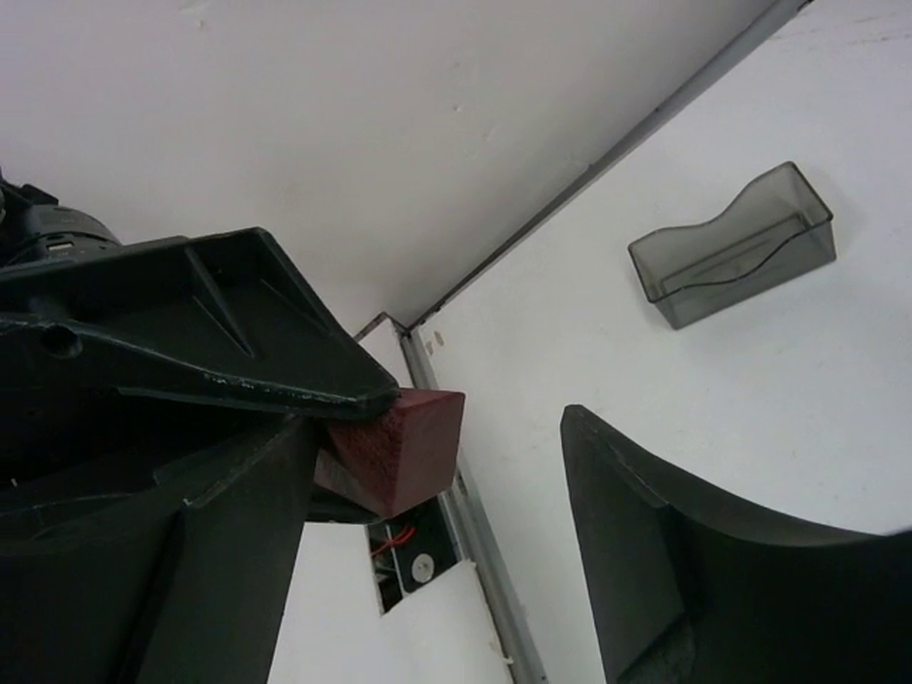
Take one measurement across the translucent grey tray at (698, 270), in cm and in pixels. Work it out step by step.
Physical span ≈ 8.6 cm
Opposite edges: (721, 214), (756, 294)
Apparent span = √((756 - 721)² + (294 - 214)²) = 87 px
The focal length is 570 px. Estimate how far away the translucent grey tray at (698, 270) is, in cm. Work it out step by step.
Depth = focal length · physical span / apparent span = 570 · 8.6 / 87 = 56.3 cm
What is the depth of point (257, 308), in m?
0.166
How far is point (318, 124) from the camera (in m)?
0.656
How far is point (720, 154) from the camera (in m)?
0.625
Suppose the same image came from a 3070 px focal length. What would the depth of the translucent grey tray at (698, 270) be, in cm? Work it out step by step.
Depth = focal length · physical span / apparent span = 3070 · 8.6 / 87 = 303.5 cm
